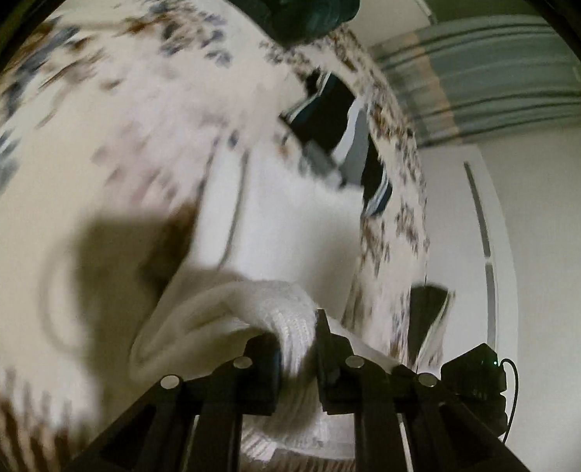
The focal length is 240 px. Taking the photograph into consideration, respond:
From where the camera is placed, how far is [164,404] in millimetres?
50

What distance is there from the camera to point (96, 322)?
13.0 cm

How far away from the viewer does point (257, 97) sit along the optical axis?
318mm

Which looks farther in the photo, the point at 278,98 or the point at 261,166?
the point at 278,98

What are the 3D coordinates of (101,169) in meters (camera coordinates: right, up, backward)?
(-0.160, 0.060, -0.150)

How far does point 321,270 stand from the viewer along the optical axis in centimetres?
32.7

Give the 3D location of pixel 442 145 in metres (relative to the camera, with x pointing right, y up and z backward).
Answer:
(1.078, 0.674, -1.377)

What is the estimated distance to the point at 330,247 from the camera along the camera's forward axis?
1.135 ft

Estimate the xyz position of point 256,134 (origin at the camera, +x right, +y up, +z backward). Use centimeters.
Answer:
(-4.6, 13.8, -30.2)

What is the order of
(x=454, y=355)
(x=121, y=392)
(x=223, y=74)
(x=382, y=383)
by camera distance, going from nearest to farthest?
(x=382, y=383)
(x=121, y=392)
(x=223, y=74)
(x=454, y=355)

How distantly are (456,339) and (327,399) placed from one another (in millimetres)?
1059

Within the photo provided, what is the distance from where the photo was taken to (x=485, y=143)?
118.8 cm

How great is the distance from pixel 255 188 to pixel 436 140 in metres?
1.704

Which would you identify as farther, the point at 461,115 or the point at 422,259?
the point at 461,115

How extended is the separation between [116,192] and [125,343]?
0.125 m

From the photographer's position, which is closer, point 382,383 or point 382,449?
point 382,449

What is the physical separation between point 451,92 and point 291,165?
1.511m

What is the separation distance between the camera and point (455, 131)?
49.91 inches

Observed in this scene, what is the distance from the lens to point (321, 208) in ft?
1.133

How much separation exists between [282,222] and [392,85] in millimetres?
1504

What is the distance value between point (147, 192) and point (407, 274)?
0.730 meters

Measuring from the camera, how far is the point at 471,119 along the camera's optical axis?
1.134 m

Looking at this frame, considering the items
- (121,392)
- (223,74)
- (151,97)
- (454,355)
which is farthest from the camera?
(454,355)
